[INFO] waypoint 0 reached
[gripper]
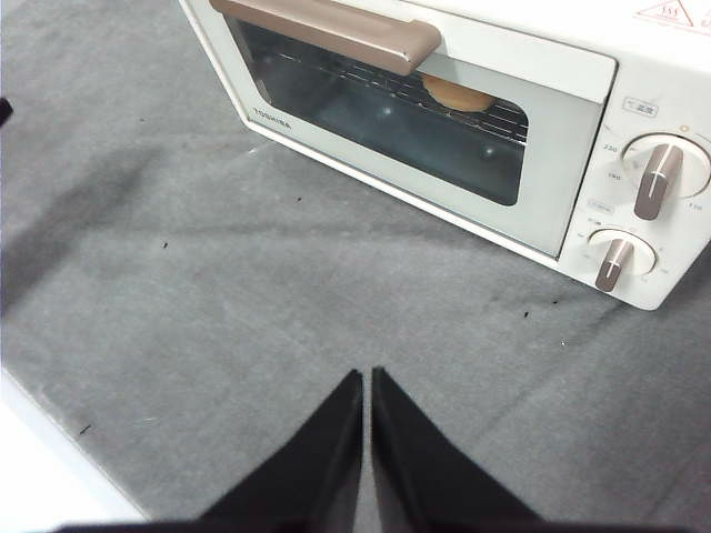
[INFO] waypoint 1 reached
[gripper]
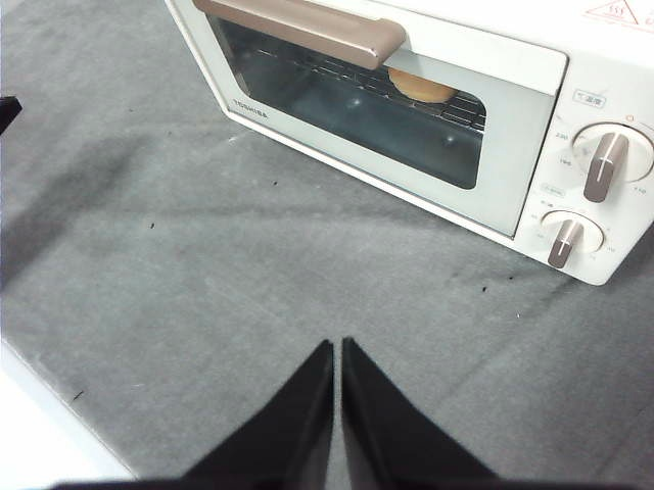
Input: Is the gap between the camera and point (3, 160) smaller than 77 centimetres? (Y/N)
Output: Y
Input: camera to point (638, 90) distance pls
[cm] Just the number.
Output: 19.0
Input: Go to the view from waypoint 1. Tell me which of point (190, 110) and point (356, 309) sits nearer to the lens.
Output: point (356, 309)
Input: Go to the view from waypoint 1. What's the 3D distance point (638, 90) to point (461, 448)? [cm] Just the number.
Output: 18.3
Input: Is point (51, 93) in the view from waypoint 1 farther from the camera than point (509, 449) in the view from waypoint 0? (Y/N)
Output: Y
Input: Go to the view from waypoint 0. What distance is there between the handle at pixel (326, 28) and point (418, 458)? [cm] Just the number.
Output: 22.8
